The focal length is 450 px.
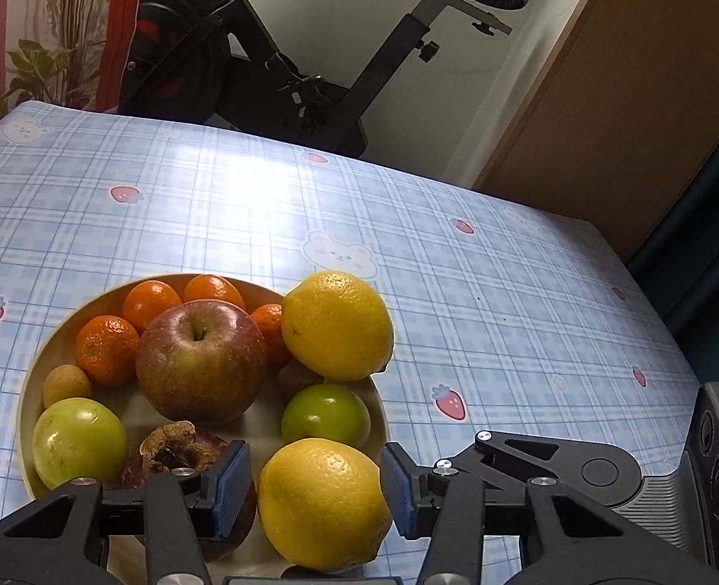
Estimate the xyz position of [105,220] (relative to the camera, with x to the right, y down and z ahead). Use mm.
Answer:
(-193, -61, 309)

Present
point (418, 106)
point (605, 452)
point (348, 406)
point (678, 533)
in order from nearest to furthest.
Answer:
1. point (678, 533)
2. point (605, 452)
3. point (348, 406)
4. point (418, 106)

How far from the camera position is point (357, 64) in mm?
1227

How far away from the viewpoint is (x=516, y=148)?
0.694 meters

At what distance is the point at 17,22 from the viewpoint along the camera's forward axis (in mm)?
534

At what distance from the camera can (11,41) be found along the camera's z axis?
21.47 inches

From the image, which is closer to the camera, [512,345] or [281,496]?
[281,496]

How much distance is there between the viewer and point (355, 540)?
15.0cm

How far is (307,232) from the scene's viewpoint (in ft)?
1.266

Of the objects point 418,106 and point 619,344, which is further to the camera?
point 418,106

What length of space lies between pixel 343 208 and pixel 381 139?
1007mm

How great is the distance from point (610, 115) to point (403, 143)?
807 mm

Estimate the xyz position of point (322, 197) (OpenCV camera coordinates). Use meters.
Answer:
(-0.035, -0.093, 0.436)

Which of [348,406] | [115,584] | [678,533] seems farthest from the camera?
[348,406]

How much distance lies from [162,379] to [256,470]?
7.5cm

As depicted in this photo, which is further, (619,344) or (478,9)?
(478,9)

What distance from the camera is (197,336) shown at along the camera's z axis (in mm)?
201

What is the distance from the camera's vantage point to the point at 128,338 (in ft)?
0.689

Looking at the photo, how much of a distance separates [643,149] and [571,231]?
21.0 centimetres

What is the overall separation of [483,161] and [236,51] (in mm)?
675

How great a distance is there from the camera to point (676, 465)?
37.3cm

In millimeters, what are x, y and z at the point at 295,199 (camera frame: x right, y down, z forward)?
(-58, -87, 416)

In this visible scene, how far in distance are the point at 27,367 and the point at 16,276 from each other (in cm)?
7.7
